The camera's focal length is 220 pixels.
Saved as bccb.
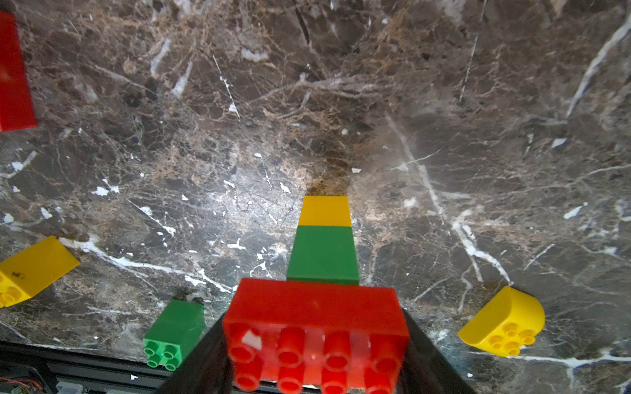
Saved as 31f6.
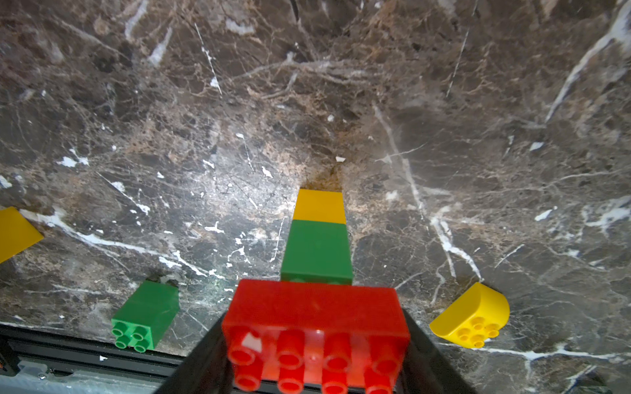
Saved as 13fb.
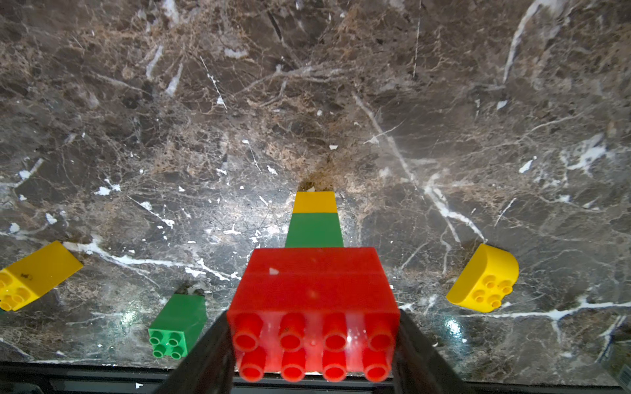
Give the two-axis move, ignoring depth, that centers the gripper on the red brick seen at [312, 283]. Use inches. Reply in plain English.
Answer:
0.1 in to the left and 0.6 in up should do it.
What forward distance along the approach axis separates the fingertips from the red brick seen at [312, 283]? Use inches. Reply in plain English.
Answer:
It's 0.2 in.
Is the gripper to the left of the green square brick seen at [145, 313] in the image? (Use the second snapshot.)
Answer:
no
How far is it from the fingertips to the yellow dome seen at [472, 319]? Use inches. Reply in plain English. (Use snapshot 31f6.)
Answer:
Estimated at 6.6 in.
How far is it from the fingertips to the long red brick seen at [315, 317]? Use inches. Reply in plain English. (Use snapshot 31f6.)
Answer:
Approximately 0.9 in.
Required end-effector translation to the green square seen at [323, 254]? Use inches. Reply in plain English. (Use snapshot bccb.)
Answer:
0.1 in to the right, 0.6 in up and 0.9 in forward, relative to the hand.
